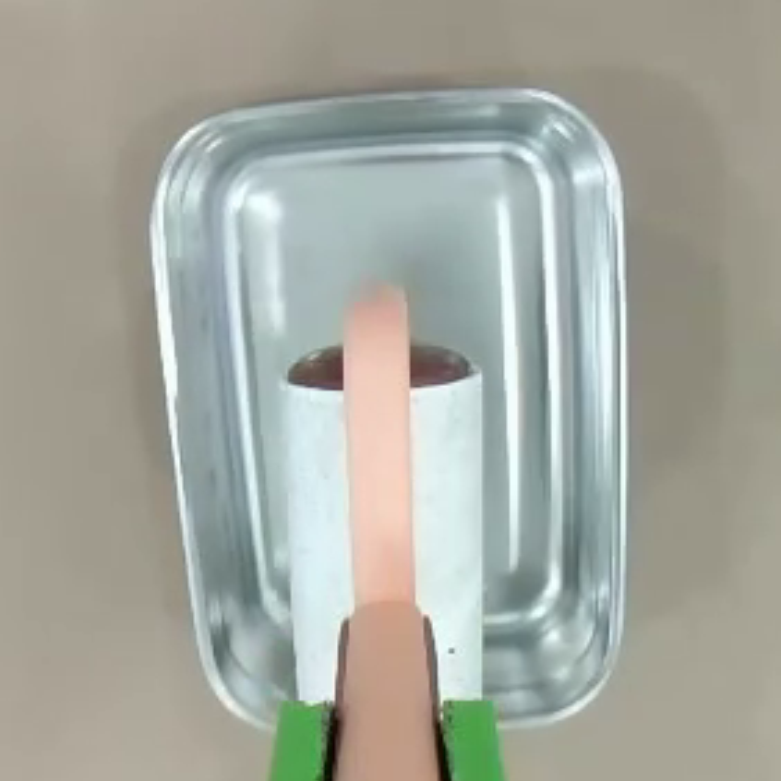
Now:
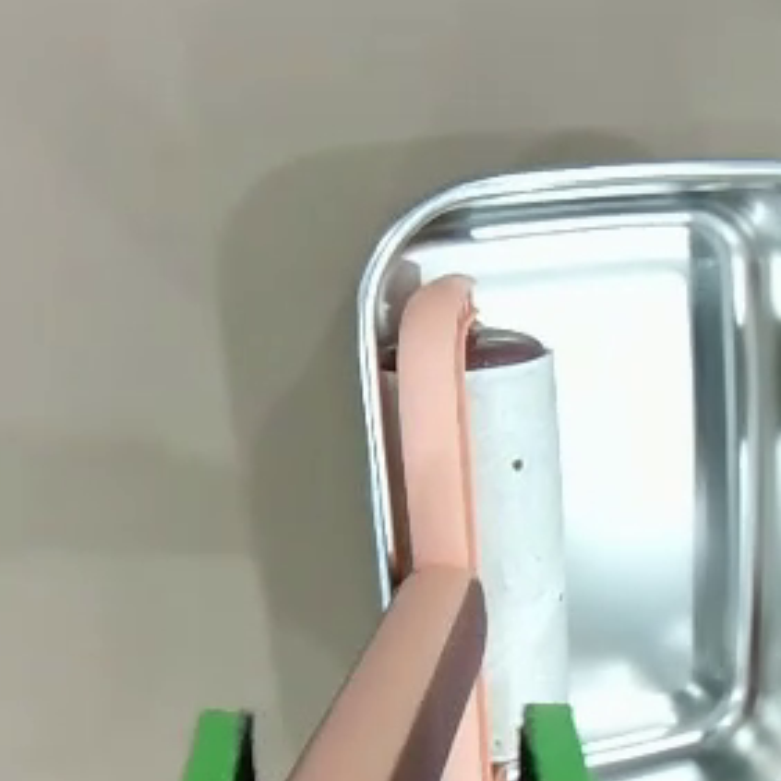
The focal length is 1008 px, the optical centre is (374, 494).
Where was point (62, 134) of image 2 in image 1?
[3, 82]
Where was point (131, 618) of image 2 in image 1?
[36, 458]
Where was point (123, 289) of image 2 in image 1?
[40, 199]
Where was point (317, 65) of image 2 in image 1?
[191, 27]
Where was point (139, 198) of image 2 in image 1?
[55, 130]
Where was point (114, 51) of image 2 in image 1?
[42, 19]
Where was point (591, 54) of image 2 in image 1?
[420, 11]
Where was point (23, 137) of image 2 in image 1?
out of view
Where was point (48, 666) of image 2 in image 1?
out of view
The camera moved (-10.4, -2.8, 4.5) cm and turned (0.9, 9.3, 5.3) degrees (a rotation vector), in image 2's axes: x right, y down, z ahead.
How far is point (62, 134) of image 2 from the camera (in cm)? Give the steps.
Match in image 1: (3, 82)
Lens distortion: too large to triangulate
Estimated depth ≈ 23.3 cm
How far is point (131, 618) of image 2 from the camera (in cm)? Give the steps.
Match in image 1: (36, 458)
Lens distortion: too large to triangulate
Estimated depth ≈ 26.9 cm
